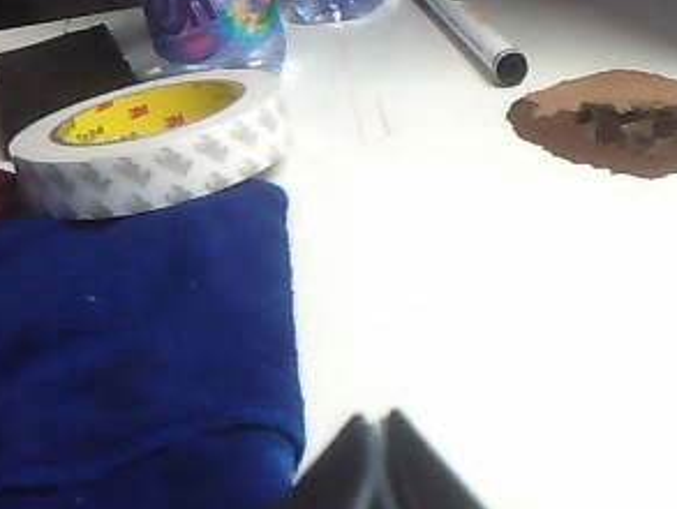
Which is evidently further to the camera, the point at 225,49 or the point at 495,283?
the point at 225,49

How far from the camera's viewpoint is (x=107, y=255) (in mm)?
406

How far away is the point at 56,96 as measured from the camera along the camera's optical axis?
55.7 centimetres

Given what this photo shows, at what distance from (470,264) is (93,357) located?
138mm

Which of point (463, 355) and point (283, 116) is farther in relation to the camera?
point (283, 116)

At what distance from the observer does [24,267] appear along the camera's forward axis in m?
0.41

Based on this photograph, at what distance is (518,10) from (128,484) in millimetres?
361

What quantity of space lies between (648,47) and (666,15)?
0.04 m

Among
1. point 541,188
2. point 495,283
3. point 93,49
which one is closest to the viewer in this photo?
point 495,283

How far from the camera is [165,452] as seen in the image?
0.32 meters

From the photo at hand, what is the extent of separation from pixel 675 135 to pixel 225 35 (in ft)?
0.75

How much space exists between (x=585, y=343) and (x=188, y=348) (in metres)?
0.13

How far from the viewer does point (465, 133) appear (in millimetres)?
465

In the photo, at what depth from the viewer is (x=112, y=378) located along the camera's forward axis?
1.149 feet

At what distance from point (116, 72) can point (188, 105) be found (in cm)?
10.1

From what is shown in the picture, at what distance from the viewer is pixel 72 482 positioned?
0.32 meters

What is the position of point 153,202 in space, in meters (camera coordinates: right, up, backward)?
(-0.074, 0.021, -0.422)

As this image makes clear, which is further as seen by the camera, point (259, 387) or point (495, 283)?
point (495, 283)

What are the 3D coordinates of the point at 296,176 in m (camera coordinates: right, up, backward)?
(-0.018, 0.034, -0.461)

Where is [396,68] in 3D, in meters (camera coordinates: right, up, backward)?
(0.030, 0.096, -0.531)

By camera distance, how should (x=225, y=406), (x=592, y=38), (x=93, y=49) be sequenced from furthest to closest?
1. (x=93, y=49)
2. (x=592, y=38)
3. (x=225, y=406)

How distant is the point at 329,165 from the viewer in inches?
18.27

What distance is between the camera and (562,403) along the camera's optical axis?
1.064 feet
